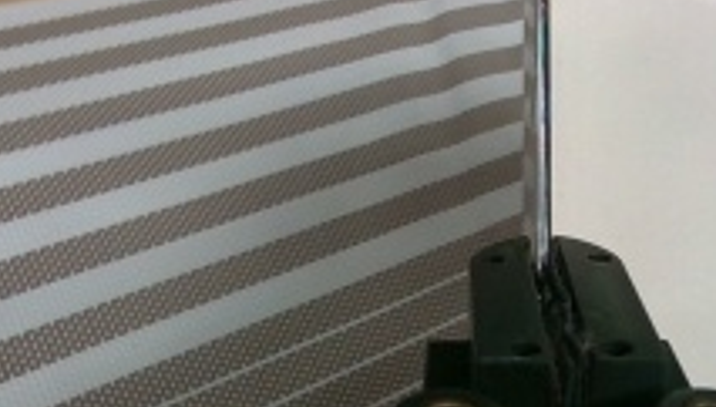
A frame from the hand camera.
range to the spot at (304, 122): 25.7 cm
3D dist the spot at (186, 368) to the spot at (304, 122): 9.3 cm
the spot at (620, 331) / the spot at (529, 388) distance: 1.2 cm
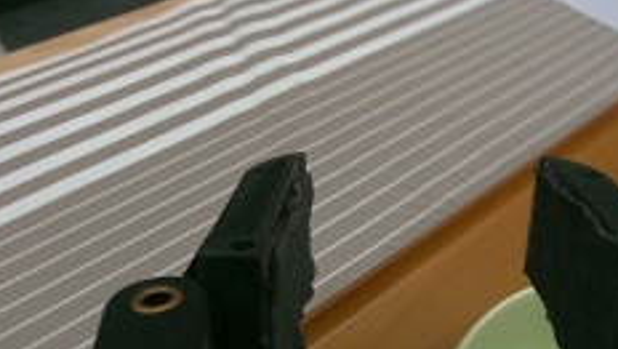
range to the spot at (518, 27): 41.3 cm
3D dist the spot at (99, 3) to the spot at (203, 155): 151.4 cm
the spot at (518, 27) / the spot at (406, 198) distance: 19.6 cm
